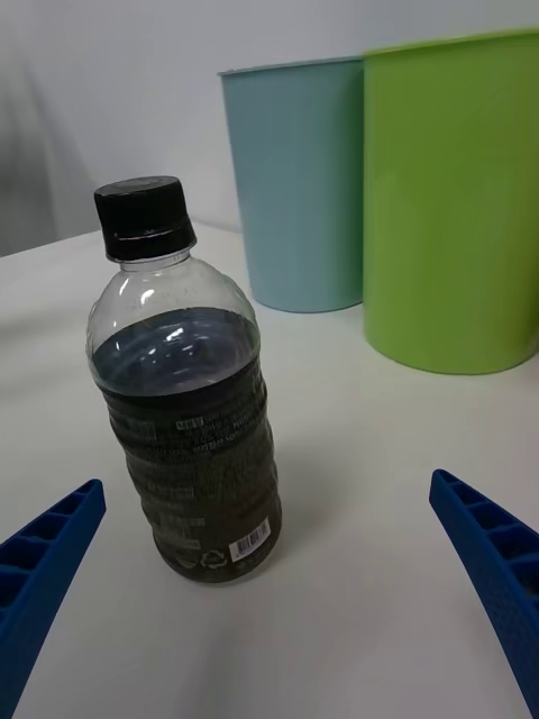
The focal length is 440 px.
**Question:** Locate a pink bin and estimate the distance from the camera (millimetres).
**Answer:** This image doesn't seem to have a pink bin in it.

**Question:** What's the camera depth reading for the point at (431, 655)?
**Answer:** About 183 mm from the camera.

**Question:** Distance, the point at (292, 112) to the point at (482, 194)?
**Answer:** Roughly 169 mm in a straight line.

**Question:** Point to a bottle, then give the depth in millimetres.
**Answer:** (184, 427), 163 mm

